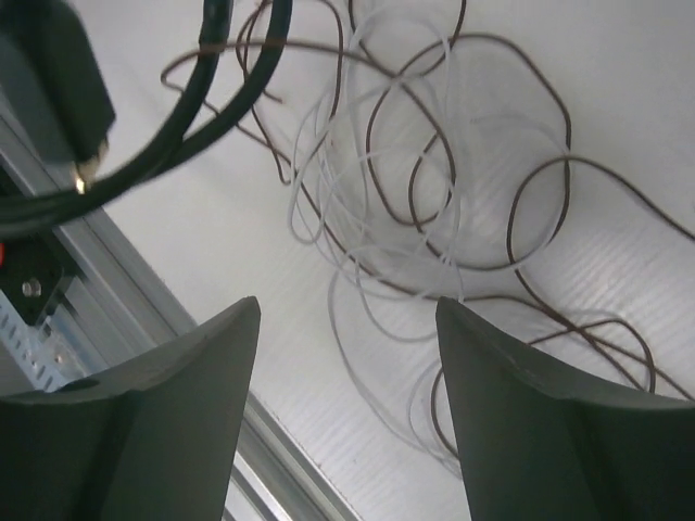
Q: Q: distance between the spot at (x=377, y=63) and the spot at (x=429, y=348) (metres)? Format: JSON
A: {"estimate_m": 0.144}
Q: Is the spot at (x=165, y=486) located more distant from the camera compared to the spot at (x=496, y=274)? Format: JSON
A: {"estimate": false}
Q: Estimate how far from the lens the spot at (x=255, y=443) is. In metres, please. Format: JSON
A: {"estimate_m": 0.262}
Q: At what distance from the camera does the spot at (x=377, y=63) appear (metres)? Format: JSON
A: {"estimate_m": 0.208}
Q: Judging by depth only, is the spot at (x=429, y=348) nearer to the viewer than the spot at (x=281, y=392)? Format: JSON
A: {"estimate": true}
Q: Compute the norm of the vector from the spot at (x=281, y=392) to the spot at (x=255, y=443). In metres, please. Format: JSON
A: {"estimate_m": 0.042}
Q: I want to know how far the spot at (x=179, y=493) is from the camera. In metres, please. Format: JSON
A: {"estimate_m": 0.085}
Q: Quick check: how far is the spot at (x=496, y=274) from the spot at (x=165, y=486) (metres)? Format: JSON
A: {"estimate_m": 0.161}
